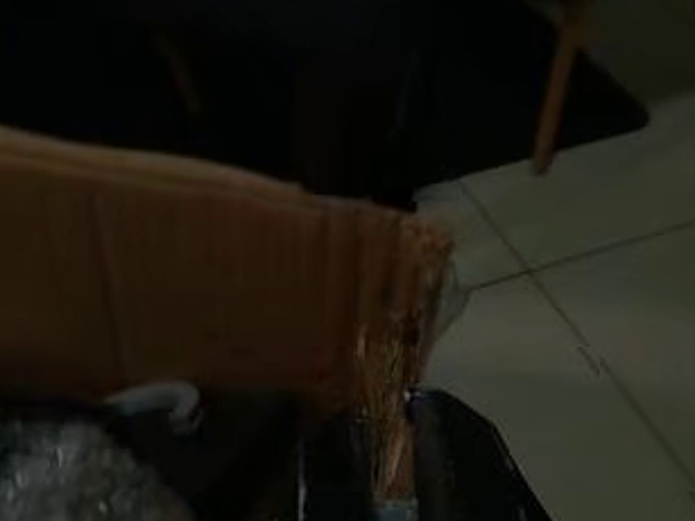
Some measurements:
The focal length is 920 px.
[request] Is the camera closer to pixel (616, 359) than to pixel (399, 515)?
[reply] No.
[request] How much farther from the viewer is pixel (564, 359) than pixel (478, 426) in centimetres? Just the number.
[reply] 85.6
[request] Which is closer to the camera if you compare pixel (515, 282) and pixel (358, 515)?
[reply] pixel (358, 515)
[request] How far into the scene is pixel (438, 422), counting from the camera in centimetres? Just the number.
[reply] 9.4
